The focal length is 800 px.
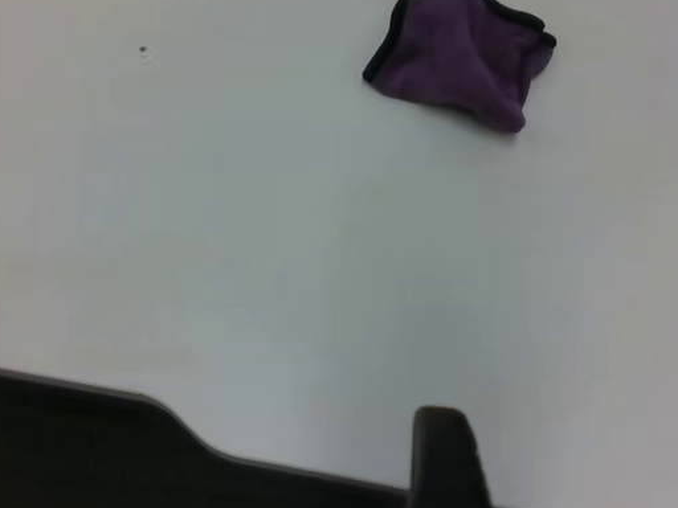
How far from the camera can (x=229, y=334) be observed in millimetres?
485

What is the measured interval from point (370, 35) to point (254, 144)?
0.128 meters

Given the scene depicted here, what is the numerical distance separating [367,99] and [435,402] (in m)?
0.219

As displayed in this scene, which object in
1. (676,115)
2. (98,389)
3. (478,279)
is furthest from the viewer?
(676,115)

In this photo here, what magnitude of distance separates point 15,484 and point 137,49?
302mm

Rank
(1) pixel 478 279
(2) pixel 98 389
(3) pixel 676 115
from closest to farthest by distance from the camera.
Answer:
(2) pixel 98 389
(1) pixel 478 279
(3) pixel 676 115

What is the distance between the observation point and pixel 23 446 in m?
0.476

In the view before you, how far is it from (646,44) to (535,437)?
31.7cm

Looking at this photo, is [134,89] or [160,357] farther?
[134,89]

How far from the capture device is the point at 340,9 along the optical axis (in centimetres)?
60.0

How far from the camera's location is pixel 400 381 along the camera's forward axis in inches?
19.00

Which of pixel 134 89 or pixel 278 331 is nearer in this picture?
pixel 278 331

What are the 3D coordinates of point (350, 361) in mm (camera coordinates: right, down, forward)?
(7, 65, 485)

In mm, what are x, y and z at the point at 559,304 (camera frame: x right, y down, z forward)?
(138, 32, 514)

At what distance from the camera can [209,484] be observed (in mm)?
481

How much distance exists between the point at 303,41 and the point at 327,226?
15.2cm

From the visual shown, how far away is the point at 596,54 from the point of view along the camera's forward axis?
0.604 m

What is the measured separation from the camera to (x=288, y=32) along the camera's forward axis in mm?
587

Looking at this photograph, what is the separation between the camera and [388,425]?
1.544 ft

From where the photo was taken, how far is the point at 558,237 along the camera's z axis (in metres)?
0.535

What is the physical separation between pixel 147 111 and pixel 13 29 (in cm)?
11.9

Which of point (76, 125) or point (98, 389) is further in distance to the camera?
point (76, 125)

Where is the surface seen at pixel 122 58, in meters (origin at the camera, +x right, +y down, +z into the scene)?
(-0.153, -0.138, 0.564)
